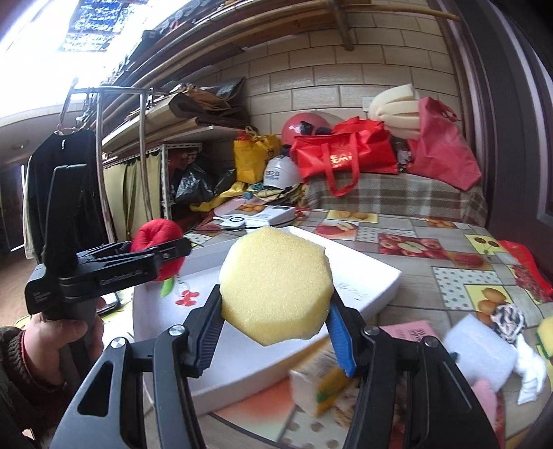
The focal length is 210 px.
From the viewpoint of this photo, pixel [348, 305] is 0.248 metres away.
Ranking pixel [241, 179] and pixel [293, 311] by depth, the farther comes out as pixel [241, 179].
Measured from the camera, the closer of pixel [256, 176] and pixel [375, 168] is pixel [375, 168].
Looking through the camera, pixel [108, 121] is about 1.400 metres away.
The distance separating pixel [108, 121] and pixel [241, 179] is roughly 1.717 metres.
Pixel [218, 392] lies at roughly 0.117 metres from the camera.
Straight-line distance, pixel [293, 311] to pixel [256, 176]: 0.980 metres.
